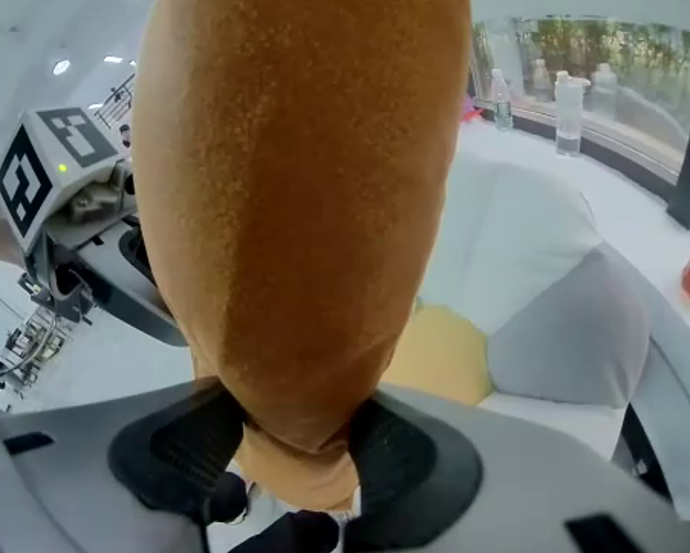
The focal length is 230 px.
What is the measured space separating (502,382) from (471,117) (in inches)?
38.72

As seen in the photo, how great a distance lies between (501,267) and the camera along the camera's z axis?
1.588 feet

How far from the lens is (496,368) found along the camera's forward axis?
0.456 m

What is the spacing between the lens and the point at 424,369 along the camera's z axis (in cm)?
50.6

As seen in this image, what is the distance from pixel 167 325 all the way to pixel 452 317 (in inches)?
23.83

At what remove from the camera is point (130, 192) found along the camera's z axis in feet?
0.405

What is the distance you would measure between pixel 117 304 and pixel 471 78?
1337mm

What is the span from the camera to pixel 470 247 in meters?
0.525

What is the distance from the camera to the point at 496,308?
0.501m

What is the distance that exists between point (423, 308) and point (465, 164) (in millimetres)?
365

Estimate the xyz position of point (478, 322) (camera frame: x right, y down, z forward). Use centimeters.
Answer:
(32.5, 11.1, 54.1)

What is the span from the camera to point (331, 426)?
0.259ft

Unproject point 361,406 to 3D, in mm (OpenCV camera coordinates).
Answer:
(7, 47, 80)

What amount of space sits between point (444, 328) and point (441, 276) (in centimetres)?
12.9

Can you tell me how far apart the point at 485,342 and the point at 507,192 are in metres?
0.331

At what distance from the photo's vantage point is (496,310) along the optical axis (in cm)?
50.1

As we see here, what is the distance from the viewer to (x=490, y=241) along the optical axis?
1.614 ft

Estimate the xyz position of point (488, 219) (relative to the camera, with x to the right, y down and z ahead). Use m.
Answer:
(0.322, -0.120, 0.481)
